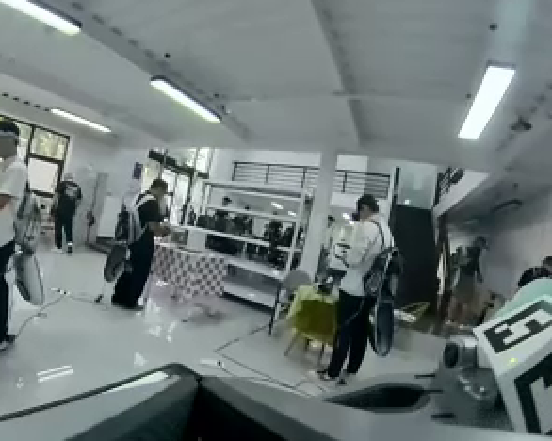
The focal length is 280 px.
Is the spot at (16, 355) located more distant from the camera compared to the spot at (83, 95)? True or false?
False
Now find how far the spot at (225, 53) is from the spot at (119, 262). Report lengths in cm. Just the number.
257
Please report the distance between the lens and the spot at (302, 102). Report lengths in cm. Just the number.
370
camera to the spot at (219, 168) distance pls
Report lengths in cm. Just the number.
534
